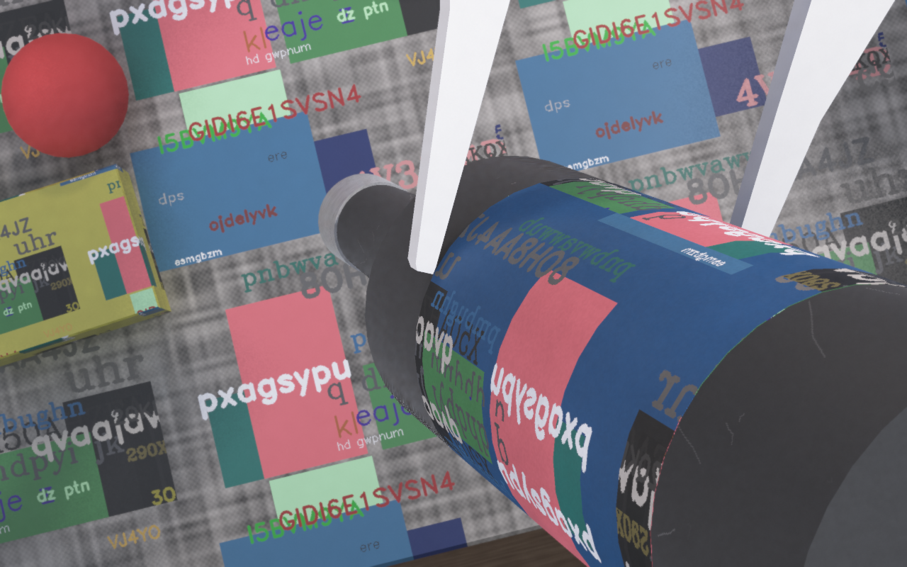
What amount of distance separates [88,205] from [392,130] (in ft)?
0.48

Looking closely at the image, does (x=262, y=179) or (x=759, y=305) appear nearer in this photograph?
(x=759, y=305)

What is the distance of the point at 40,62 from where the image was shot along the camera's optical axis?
67.1cm

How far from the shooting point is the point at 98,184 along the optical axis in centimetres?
69.2

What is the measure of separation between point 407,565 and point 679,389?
3.778 ft

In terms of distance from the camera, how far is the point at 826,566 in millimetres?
212

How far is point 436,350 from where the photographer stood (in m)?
0.34

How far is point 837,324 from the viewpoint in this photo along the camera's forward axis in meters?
0.24

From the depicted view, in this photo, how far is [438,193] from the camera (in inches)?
13.34

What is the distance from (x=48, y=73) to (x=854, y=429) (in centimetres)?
52.4

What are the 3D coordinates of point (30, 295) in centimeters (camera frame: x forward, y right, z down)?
(68.8, -19.2, 0.5)

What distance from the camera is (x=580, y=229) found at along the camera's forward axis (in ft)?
1.03

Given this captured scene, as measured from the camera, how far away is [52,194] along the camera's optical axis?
692 millimetres

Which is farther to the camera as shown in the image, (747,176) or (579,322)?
(747,176)

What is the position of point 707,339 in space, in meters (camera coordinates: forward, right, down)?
(0.253, 0.042, 0.009)

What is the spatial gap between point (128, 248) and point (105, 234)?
0.040 feet

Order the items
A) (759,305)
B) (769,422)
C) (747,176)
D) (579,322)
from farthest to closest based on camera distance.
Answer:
(747,176) → (579,322) → (759,305) → (769,422)
